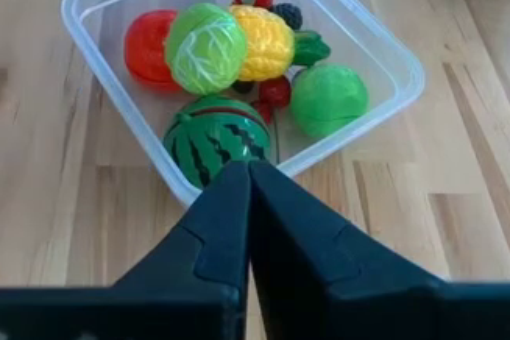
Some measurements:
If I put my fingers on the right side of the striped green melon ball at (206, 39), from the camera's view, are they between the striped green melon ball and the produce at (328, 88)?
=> yes
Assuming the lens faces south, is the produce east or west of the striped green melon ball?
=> west
